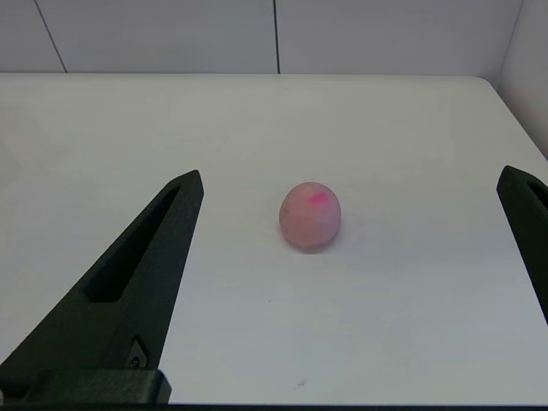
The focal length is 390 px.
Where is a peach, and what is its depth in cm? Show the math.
Pixel: (310, 214)
Edge pixels: (279, 217), (341, 217)
Apparent size = 341 - 279 = 62 px
Physical size ~ 5.5 cm
Depth = focal length * physical size / apparent size = 390 * 5.5 / 62 = 34.6 cm
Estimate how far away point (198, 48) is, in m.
0.668
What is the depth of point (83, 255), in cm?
35.9
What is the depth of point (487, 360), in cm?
27.6
